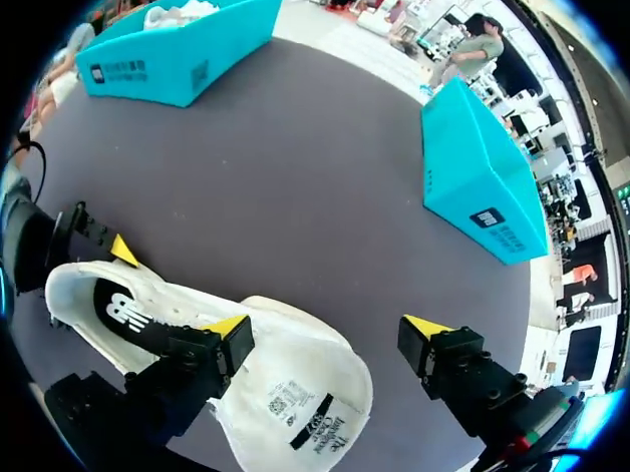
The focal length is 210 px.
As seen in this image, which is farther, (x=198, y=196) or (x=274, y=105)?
(x=274, y=105)

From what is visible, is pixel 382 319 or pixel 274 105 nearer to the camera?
pixel 382 319

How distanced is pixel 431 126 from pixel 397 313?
36.7cm

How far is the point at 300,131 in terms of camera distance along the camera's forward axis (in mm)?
278

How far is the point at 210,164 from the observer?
0.23m

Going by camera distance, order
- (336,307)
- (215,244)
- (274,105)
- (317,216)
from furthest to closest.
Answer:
(274,105) > (317,216) > (336,307) > (215,244)

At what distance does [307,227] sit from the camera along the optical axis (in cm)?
24.7

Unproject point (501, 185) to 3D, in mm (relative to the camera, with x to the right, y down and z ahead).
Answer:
(252, -72, 199)

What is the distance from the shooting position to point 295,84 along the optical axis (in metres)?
0.30

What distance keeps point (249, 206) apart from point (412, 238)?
0.759 feet

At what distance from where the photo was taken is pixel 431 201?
0.30 metres

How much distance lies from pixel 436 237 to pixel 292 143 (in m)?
0.27

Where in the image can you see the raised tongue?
[293, 402]

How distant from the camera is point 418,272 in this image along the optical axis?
28.1 cm

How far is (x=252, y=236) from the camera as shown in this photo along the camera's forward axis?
22.5 centimetres

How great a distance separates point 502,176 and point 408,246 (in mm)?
531

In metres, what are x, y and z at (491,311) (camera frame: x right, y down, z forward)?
(0.388, 0.166, 0.325)

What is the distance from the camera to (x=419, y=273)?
28.1 centimetres
